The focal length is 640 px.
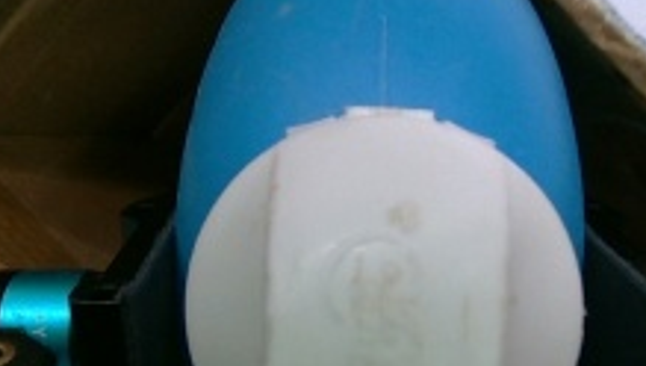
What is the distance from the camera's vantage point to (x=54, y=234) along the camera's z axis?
133 mm

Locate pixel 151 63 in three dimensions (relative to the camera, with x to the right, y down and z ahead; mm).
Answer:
(-51, -36, 194)

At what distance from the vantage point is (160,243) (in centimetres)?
8.8

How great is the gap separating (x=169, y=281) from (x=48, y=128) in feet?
0.33

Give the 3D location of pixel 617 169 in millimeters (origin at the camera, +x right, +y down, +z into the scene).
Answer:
(61, -3, 135)

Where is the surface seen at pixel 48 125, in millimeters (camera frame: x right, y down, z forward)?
(-72, -15, 167)

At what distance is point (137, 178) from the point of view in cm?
20.4

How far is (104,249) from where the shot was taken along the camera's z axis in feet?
0.48

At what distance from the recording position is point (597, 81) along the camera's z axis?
0.09 metres

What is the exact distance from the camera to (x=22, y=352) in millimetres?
68

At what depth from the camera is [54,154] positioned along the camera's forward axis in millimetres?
166

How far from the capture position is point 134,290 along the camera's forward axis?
76 millimetres

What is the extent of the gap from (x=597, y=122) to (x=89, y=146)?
140 mm

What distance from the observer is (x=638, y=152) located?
110mm

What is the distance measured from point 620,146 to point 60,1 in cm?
10.7
